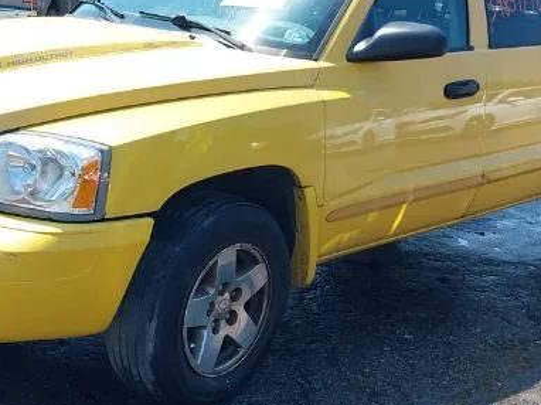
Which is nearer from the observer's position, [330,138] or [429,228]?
[330,138]

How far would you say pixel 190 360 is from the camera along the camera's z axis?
3810 mm

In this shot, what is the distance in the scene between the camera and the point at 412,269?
6.27 metres

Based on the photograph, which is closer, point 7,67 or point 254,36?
point 7,67

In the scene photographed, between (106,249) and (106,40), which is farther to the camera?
(106,40)

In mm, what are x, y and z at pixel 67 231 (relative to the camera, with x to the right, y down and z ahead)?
(-663, 95, 3303)

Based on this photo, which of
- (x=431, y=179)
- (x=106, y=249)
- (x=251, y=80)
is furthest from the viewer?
(x=431, y=179)

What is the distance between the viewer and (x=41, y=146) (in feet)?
10.9

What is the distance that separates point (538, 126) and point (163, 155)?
2812 millimetres

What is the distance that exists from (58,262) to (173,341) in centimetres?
60

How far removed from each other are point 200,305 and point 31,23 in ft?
5.31

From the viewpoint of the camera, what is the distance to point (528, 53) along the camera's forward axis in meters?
5.50

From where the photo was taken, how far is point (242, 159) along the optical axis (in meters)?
3.83

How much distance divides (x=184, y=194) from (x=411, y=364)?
5.11 ft

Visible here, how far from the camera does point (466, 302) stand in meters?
5.76

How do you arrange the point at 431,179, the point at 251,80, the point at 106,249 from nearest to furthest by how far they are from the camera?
the point at 106,249 → the point at 251,80 → the point at 431,179

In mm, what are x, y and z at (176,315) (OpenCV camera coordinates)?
(-337, 403, 3646)

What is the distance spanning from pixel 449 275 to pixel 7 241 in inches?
141

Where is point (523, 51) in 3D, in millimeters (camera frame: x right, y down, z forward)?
(1323, -792, 5454)

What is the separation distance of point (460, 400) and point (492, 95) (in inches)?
62.9

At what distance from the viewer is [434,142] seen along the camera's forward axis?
4810 millimetres

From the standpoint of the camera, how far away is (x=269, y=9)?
4.52m

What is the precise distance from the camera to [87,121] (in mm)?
3470
